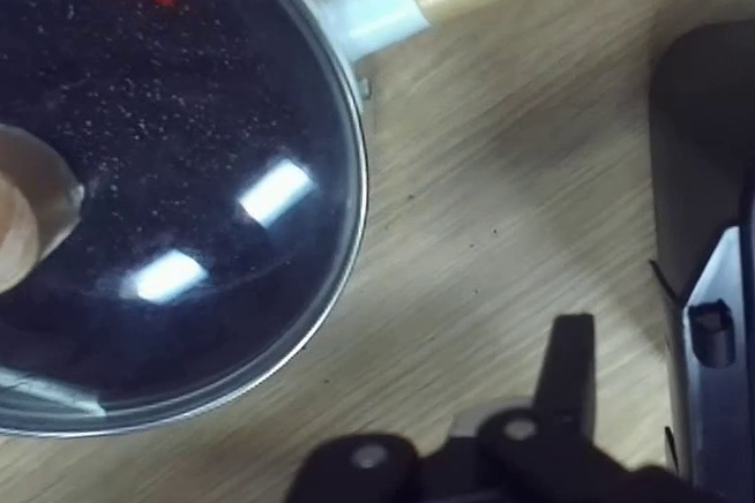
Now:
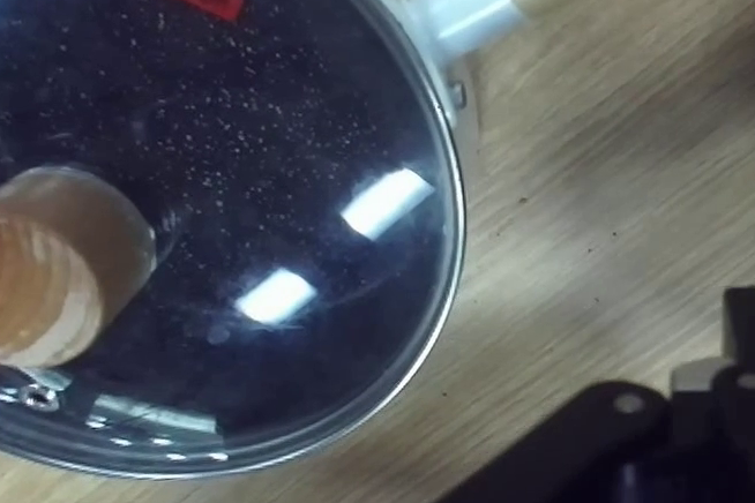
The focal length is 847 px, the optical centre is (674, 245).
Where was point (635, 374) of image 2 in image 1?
[509, 363]
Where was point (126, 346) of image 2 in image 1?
[35, 301]
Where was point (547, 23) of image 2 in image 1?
[443, 35]
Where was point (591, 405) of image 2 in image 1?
on the gripper
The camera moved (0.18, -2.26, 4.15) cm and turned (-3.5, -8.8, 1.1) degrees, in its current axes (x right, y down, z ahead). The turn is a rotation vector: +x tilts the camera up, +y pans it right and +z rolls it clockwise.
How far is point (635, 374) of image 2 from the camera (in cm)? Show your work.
Match in image 1: (509, 363)
Lens distortion: small
Corrected for the turn = (509, 363) rotated by (3.5, 8.8, -1.1) degrees = (644, 311)
Parallax in y = 311 - 374 = -63 px
Pixels from centre = 311 - 245 = 66 px
Depth = (focal length * move down - pixels from centre * move ahead) / parallax = (847 * (-2.26) - 66 * 4.15) / (-63) = (-1914.22 - 273.9) / (-63) = -2188.12 / (-63) = 34.7 cm
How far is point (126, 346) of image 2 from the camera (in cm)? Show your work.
Match in image 1: (35, 301)
Lens distortion: small
Corrected for the turn = (35, 301) rotated by (3.5, 8.8, -1.1) degrees = (221, 256)
Parallax in x = 221 - 126 = 95 px
Pixels from centre = 221 - 674 = -453 px
Depth = (focal length * move right - pixels from centre * move ahead) / parallax = (847 * 0.18 - (-453) * 4.15) / 95 = (152.46 - (-1879.95)) / 95 = 2032.41 / 95 = 21.4 cm
